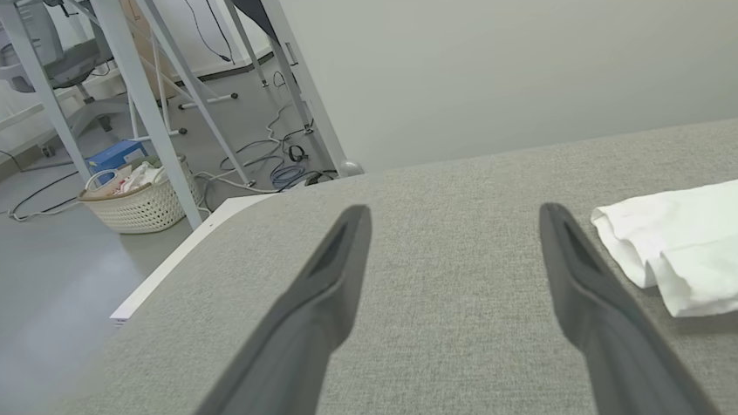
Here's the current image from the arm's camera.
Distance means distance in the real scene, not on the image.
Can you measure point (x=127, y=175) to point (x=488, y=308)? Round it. 151 cm
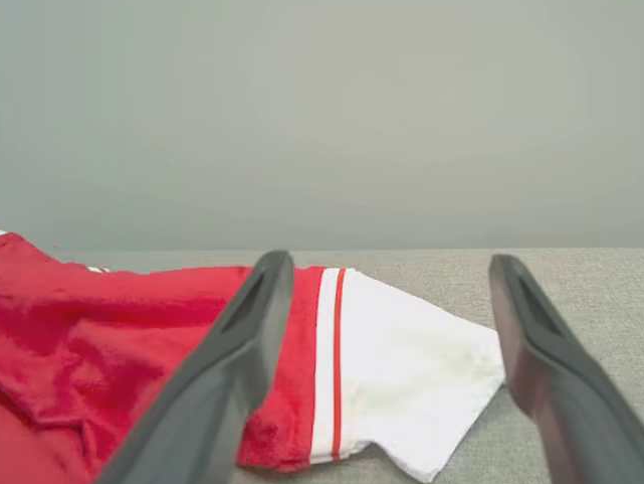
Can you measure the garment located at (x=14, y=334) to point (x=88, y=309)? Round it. 4 cm
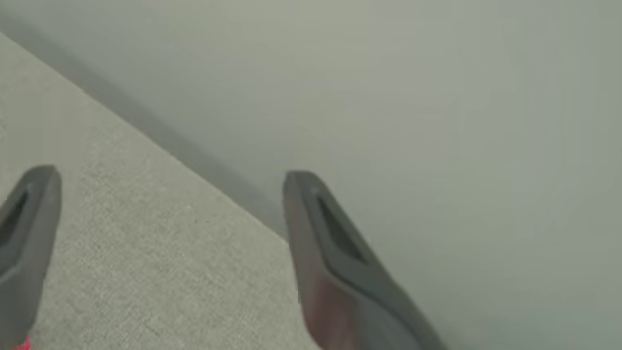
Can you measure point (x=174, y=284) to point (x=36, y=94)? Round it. 18 cm
